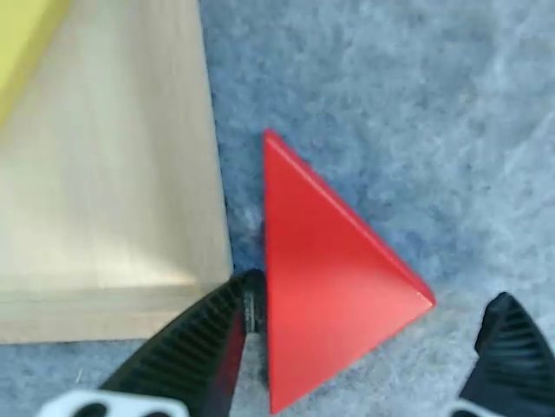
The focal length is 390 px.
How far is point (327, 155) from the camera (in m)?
0.105
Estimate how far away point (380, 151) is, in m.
0.104
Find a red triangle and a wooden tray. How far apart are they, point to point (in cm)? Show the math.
Red triangle: at (342, 293), depth ≈ 11.0 cm
Wooden tray: at (114, 241), depth ≈ 11.6 cm
Difference in the image plane ≈ 6.8 cm
Depth difference = 11.6 - 11.0 = 0.6 cm
Straight-line distance = sqrt(difference in the image plane^2 + depth difference^2) = sqrt(6.8^2 + 0.6^2) = 6.8 cm
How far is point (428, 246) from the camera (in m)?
0.115
